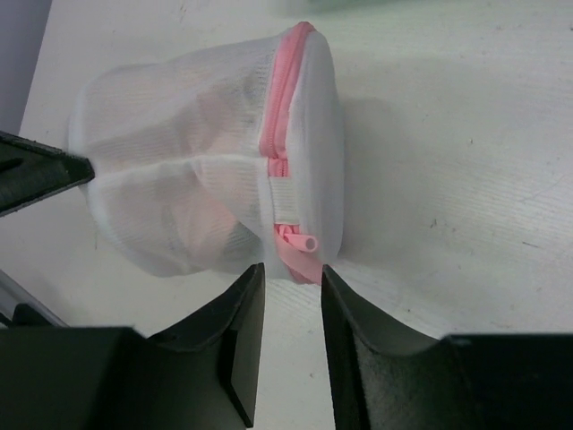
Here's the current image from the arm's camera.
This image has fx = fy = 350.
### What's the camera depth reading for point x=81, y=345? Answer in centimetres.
3.4

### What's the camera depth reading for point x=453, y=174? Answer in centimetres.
26.0

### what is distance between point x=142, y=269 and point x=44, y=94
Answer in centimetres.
46.6

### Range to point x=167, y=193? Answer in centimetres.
20.8

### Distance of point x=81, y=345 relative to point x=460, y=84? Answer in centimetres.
29.4

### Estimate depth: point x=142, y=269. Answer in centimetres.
23.2

